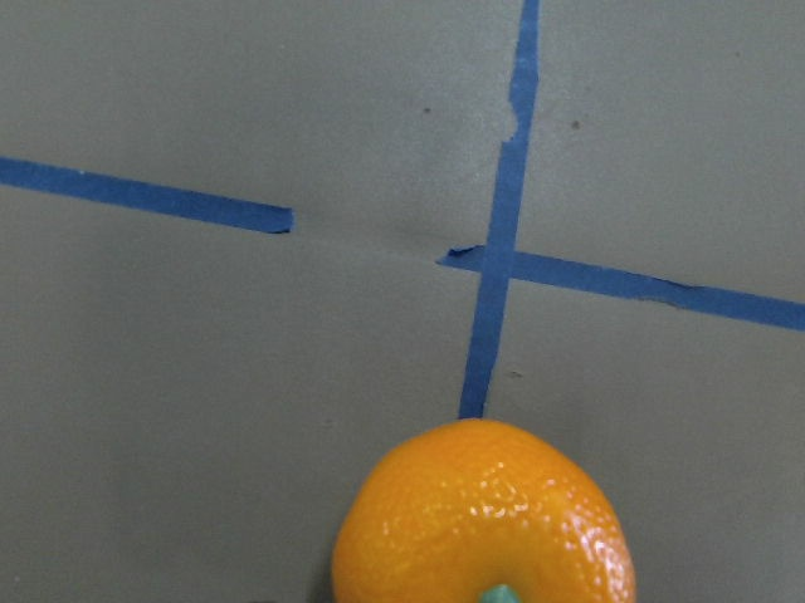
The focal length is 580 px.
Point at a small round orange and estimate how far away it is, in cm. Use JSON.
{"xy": [473, 508], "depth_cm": 13.3}
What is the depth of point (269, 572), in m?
0.179
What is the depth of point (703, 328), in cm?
20.2
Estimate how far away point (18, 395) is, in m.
0.186
